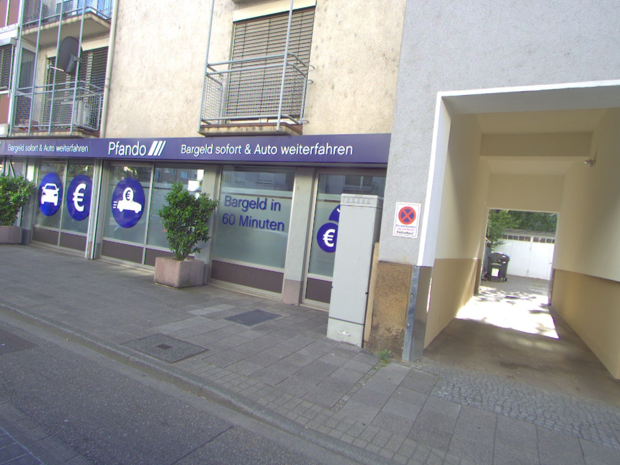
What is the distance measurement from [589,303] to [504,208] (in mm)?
6691

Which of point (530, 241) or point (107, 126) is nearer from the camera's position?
point (107, 126)

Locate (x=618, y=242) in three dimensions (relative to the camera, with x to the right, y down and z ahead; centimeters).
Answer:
(439, 14, 550)

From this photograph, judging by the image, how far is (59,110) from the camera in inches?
381

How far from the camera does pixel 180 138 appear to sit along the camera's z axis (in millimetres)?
7788

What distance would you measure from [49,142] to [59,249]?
278 cm

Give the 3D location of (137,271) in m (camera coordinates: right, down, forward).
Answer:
(-3.99, 0.86, 8.77)

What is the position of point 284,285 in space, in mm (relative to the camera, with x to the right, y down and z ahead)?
(-472, 941, 7063)

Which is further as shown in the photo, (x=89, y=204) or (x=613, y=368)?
(x=89, y=204)

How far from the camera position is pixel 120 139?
30.8ft

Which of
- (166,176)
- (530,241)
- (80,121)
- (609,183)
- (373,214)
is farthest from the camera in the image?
(530,241)

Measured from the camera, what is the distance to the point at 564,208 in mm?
11831

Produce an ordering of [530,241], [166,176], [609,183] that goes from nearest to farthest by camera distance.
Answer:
[609,183] → [166,176] → [530,241]

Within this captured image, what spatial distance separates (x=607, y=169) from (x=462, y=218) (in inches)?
96.0

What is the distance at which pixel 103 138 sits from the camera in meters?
9.59

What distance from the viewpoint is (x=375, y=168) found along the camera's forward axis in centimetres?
620

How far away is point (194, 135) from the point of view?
326 inches

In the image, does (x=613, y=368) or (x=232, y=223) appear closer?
(x=613, y=368)

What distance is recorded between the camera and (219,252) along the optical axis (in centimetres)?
806

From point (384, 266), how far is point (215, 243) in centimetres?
436

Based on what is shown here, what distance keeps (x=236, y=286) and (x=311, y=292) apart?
1.69 m

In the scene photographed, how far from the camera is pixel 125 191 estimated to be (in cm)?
933

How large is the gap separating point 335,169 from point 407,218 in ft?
7.46
